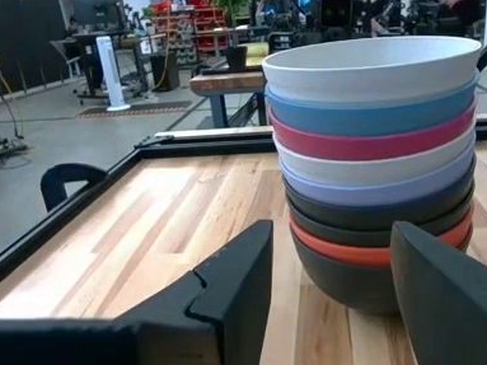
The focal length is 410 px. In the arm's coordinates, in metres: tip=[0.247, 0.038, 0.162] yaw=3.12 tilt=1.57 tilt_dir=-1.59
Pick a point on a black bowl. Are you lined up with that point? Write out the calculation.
Black bowl: at (356, 218)
Where the gripper would land if lowered straight down: below the picture
Error right in the picture ≈ 0.020 m
Error up in the picture ≈ 0.149 m
Picture right, in the arm's axes = (cos(yaw), sin(yaw)) = (cos(3.12), sin(3.12)) = (-1.000, 0.022)
Picture up, in the arm's axes = (-sin(yaw), cos(yaw)) = (-0.022, -1.000)
Move = error right × picture right + error up × picture up = 0.020 × (-1.000, 0.022) + 0.149 × (-0.022, -1.000) = (-0.023, -0.149) m
Target = tip + move = (0.247, 0.038) + (-0.023, -0.149) = (0.224, -0.111) m
Distance to move = √((-0.023)² + (-0.149)²) = 0.151 m
Lined up (within 0.02 m)? 0.151 ≥ 0.02, so no
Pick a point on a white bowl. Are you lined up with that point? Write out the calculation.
White bowl: at (370, 70)
Where the gripper would land if lowered straight down: below the picture
Error right in the picture ≈ 0.030 m
Error up in the picture ≈ 0.140 m
Picture right, in the arm's axes = (cos(yaw), sin(yaw)) = (cos(3.12), sin(3.12)) = (-1.000, 0.022)
Picture up, in the arm's axes = (-sin(yaw), cos(yaw)) = (-0.022, -1.000)
Move = error right × picture right + error up × picture up = 0.030 × (-1.000, 0.022) + 0.140 × (-0.022, -1.000) = (-0.033, -0.139) m
Target = tip + move = (0.247, 0.038) + (-0.033, -0.139) = (0.214, -0.101) m
Distance to move = √((-0.033)² + (-0.139)²) = 0.143 m
Lined up (within 0.02 m)? 0.143 ≥ 0.02, so no
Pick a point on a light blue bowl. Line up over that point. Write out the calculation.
Light blue bowl: at (340, 120)
Where the gripper would land if lowered straight down: below the picture
Error right in the picture ≈ 0.012 m
Error up in the picture ≈ 0.145 m
Picture right, in the arm's axes = (cos(yaw), sin(yaw)) = (cos(3.12), sin(3.12)) = (-1.000, 0.022)
Picture up, in the arm's axes = (-sin(yaw), cos(yaw)) = (-0.022, -1.000)
Move = error right × picture right + error up × picture up = 0.012 × (-1.000, 0.022) + 0.145 × (-0.022, -1.000) = (-0.015, -0.145) m
Target = tip + move = (0.247, 0.038) + (-0.015, -0.145) = (0.232, -0.107) m
Distance to move = √((-0.015)² + (-0.145)²) = 0.146 m
Already lined up (within 0.02 m)? 0.146 ≥ 0.02, so no
